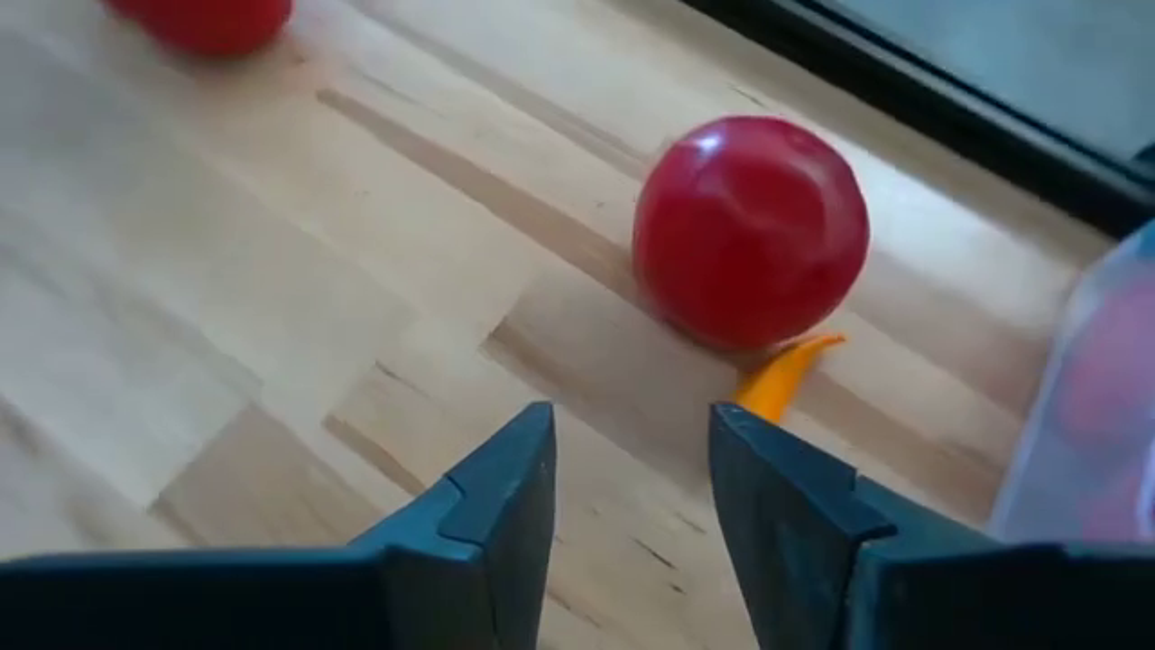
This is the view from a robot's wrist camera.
Q: open gripper how much for the red tomato?
A: Around 6.5cm, I'd say.
Q: I'd like the distance from the camera to the thin orange carrot.
A: Its depth is about 18.6cm.
Q: what is distance of the red tomato to the camera
A: Looks like 15.3cm.
